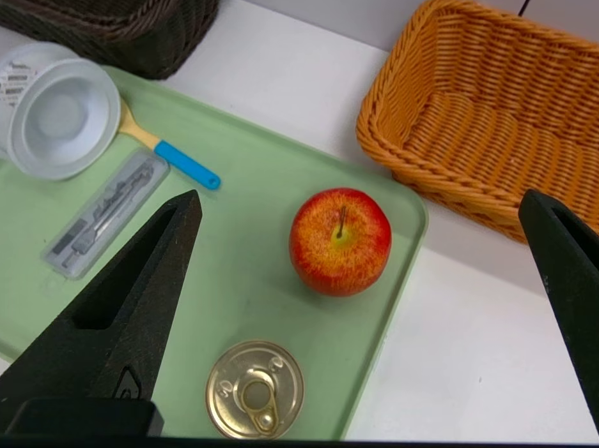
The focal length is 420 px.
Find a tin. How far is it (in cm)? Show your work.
Position in the image: (256, 383)
Opposite edges: (206, 389), (303, 389)
Apparent span = 303 − 206 = 97 px
Physical span ≈ 6.4 cm
Depth = focal length × physical span ÷ apparent span = 420 × 6.4 ÷ 97 = 27.7 cm
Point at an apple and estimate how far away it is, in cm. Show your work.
Position in the image: (341, 226)
Opposite edges: (340, 187), (340, 296)
Apparent span = 296 − 187 = 109 px
Physical span ≈ 7.9 cm
Depth = focal length × physical span ÷ apparent span = 420 × 7.9 ÷ 109 = 30.4 cm
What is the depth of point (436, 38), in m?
0.392
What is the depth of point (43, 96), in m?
0.315
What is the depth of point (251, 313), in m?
0.333
